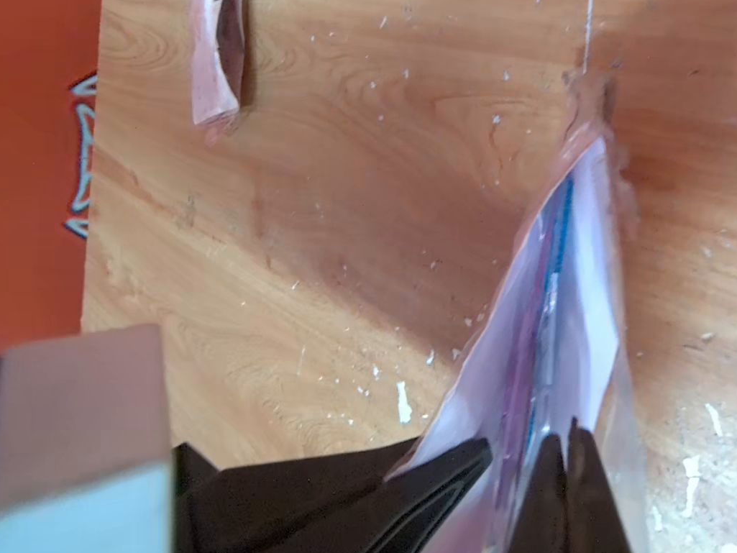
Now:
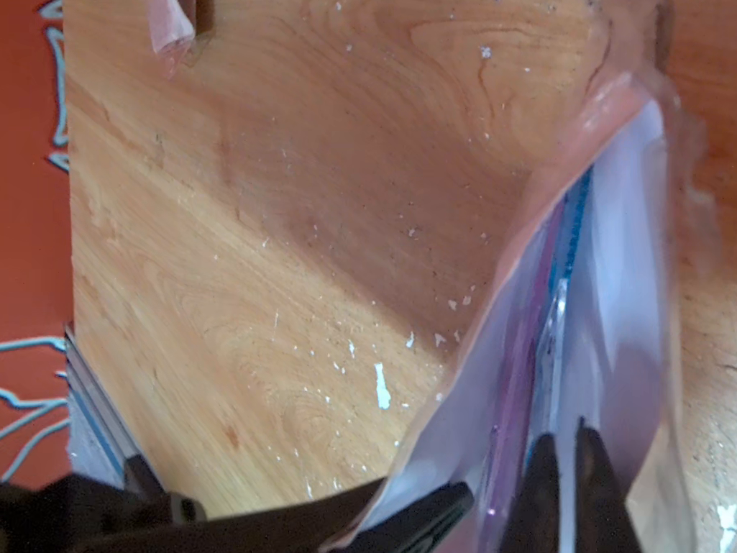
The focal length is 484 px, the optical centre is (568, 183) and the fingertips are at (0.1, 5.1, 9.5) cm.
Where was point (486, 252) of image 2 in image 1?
[496, 275]
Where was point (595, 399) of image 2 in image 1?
[579, 385]
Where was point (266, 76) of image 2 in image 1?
[303, 142]
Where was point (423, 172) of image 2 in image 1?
[443, 215]
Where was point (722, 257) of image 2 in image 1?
[676, 262]
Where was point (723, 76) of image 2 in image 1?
[671, 133]
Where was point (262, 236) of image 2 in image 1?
[292, 279]
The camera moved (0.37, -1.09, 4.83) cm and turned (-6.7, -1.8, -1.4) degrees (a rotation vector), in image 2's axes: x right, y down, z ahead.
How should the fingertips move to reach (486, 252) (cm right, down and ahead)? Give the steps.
In image 1: (496, 275)
Lens distortion: small, but non-square pixels can throw off triangulation
Estimated depth ≈ 17.6 cm
Right of the camera = (x - centre x) * depth / focal length = (486 - 568) * 17.6 / 484 = -3.0 cm
Down from the camera = (y - centre y) * depth / focal length = (252 - 183) * 17.6 / 484 = 2.5 cm
Offset = (right, down, depth) - fingertips = (-3.0, 2.5, 17.6) - (0.1, 5.1, 9.5) = (-3.1, -2.6, 8.1) cm
If I closed now, would that point be between the fingertips? no
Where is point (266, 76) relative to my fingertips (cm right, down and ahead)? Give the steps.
In image 1: (303, 142)
Lens distortion: small
With the camera's turn undone = (303, 142) rotated by (6.7, 1.8, 1.4) degrees = (320, 79)
Parallax in x = 320 - 266 = 54 px
Pixels from centre = 320 - 568 = -248 px
Depth = (focal length * move right - pixels from centre * move ahead) / parallax = (484 * 0.37 - (-248) * 4.83) / 54 = (179.08 - (-1197.84)) / 54 = 1376.92 / 54 = 25.5 cm
Right of the camera ≈ -15.9 cm
Down from the camera ≈ -5.3 cm
Offset = (right, down, depth) - fingertips = (-15.9, -5.3, 25.5) - (0.1, 5.1, 9.5) = (-16.0, -10.4, 16.0) cm
If I closed now, would that point be between the fingertips? no
